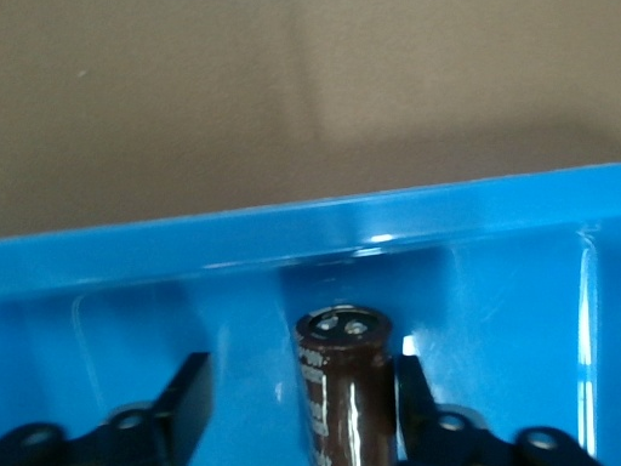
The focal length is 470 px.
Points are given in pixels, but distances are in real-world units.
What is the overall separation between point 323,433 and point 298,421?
0.030m

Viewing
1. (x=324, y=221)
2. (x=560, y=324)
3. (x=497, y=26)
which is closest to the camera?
(x=324, y=221)

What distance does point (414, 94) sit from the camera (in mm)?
143

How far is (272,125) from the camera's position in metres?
0.145

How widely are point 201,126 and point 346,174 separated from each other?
0.154ft

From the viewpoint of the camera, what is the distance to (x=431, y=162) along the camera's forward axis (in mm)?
148

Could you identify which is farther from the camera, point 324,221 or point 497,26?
point 497,26

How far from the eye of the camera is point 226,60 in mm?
140

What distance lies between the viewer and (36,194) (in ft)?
0.489

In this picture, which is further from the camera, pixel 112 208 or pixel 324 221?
pixel 112 208

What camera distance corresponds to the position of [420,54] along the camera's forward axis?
140 millimetres

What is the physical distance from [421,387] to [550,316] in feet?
0.189

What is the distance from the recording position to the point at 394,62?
5.55 inches

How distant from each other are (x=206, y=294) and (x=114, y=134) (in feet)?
0.189

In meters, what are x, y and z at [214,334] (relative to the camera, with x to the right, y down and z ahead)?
(-0.032, 0.033, 0.158)

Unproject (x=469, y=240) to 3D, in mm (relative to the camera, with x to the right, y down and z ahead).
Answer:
(52, 3, 152)

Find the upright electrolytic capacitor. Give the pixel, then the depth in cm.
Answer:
(347,398), 13.3 cm

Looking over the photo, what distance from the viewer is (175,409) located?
0.414 feet
